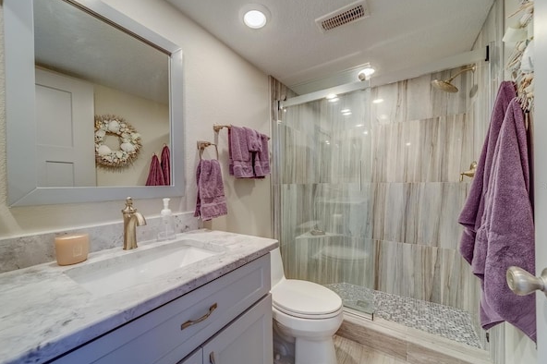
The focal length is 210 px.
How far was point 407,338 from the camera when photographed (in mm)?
1386

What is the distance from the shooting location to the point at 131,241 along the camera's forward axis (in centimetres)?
94

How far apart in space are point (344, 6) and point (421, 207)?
170 centimetres

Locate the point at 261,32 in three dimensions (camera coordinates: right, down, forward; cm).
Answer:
(-8, -100, 144)

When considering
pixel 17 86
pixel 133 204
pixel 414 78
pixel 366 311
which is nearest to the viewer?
pixel 17 86

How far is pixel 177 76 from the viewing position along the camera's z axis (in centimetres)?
122

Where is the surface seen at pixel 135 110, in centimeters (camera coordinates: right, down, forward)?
(-68, -35, 107)

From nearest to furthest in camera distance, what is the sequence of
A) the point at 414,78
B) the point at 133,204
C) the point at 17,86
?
the point at 17,86 → the point at 133,204 → the point at 414,78

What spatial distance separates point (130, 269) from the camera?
883mm

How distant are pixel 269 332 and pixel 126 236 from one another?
0.77m

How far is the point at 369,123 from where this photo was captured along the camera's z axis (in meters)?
1.71

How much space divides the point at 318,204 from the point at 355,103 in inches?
36.9

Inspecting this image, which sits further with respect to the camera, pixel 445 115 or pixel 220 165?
pixel 445 115

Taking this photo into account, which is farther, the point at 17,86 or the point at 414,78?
the point at 414,78

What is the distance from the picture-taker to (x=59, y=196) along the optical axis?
823 millimetres

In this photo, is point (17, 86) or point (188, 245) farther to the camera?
point (188, 245)

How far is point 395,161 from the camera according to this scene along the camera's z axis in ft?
6.63

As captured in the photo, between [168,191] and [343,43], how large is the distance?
156cm

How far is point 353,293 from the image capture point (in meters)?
1.79

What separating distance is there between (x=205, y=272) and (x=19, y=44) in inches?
39.6

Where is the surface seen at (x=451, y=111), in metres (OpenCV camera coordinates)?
(1.53, -0.60, 1.80)

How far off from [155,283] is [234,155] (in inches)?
41.0

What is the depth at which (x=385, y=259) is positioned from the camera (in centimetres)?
206
